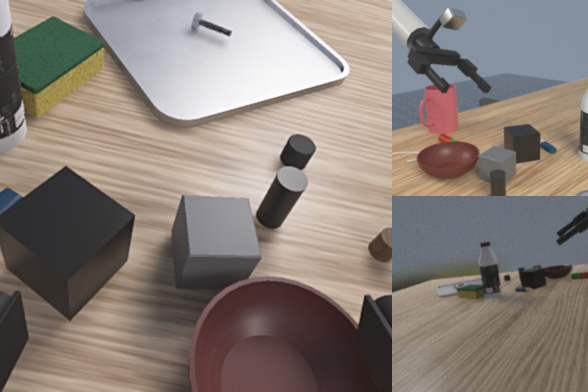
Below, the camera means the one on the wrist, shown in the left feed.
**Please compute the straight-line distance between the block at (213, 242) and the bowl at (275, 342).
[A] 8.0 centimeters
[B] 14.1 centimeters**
[A]

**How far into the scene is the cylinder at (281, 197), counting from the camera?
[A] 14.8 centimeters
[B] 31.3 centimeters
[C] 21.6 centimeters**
[B]

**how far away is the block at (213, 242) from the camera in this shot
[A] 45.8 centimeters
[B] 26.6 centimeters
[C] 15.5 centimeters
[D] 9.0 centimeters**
[B]

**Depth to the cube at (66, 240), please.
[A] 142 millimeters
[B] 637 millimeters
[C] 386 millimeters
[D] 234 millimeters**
[D]

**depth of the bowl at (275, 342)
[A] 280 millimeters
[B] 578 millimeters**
[A]

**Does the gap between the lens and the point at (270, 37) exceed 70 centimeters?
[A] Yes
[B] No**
[B]

